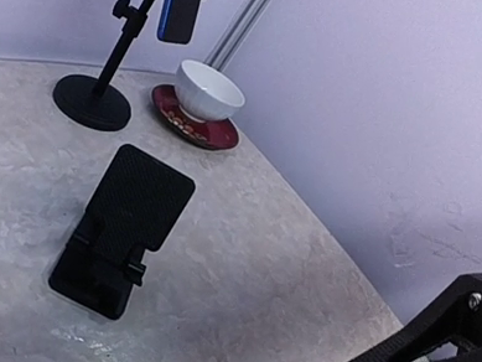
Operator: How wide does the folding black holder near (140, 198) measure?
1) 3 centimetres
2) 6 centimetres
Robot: 2)
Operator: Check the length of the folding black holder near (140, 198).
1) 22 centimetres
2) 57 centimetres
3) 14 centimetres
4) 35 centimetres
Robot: 3)
